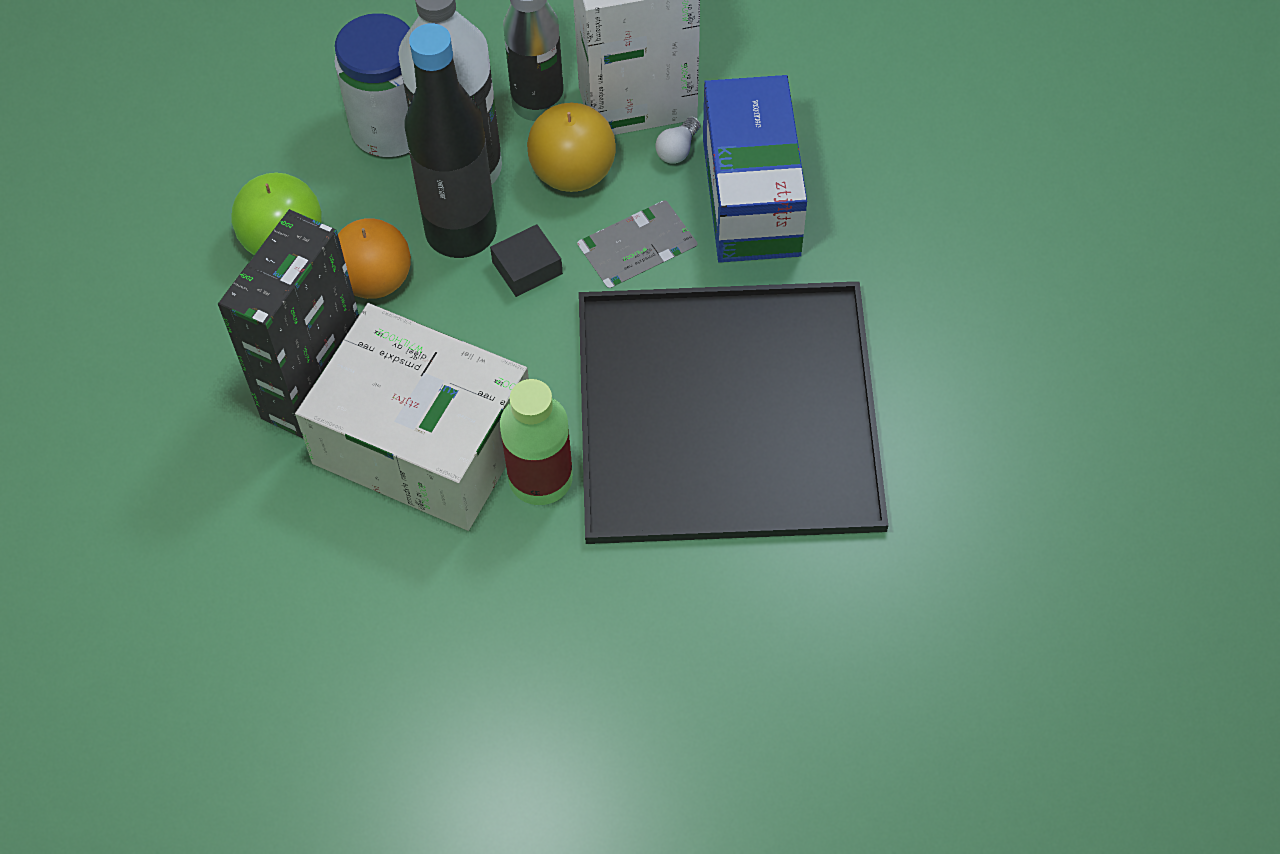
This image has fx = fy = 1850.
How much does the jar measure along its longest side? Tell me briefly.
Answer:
The object referred to as the jar is roughly 12 cm long.
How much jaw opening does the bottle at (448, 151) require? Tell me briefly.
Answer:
A grasp on the bottle at (448, 151) requires a jaw opening of about 6 cm.
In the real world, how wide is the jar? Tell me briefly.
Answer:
Side to side, the width of the jar is about 5 cm.
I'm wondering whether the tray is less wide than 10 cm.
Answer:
no
